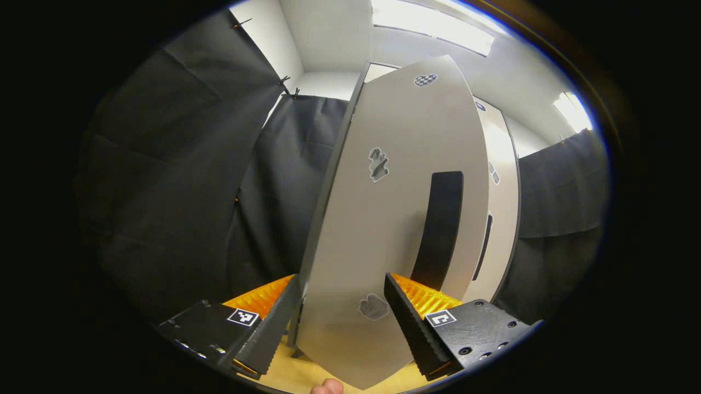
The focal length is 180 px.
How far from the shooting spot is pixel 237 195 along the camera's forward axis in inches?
29.84

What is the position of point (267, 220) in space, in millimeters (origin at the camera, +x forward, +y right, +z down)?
(779, -397, 124)

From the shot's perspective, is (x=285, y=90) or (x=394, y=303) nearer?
(x=394, y=303)

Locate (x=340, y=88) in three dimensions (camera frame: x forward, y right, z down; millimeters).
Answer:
(1618, -94, -1407)

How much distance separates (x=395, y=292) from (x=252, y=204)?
0.83m

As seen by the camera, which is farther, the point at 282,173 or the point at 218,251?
the point at 282,173

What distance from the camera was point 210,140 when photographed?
1.689ft

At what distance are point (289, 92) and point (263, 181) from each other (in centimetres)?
88.9

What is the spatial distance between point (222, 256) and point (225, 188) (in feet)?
1.22

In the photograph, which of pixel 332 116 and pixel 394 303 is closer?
pixel 394 303

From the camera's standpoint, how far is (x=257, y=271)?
0.72m

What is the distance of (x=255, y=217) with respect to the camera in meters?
0.77

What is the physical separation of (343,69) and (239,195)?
2.13 meters

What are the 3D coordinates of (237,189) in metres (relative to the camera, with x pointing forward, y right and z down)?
(0.750, -0.558, -0.050)

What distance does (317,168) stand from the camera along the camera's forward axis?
901 millimetres

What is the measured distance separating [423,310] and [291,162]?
3.024 feet

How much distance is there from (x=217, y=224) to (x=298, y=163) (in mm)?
544

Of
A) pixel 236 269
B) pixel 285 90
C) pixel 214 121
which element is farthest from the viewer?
pixel 285 90

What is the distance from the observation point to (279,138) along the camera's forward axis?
0.89 m

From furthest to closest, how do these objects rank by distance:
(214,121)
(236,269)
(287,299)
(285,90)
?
1. (285,90)
2. (236,269)
3. (214,121)
4. (287,299)

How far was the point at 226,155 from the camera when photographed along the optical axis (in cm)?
62.6

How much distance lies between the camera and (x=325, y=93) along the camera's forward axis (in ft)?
5.28

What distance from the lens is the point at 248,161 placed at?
0.79 meters
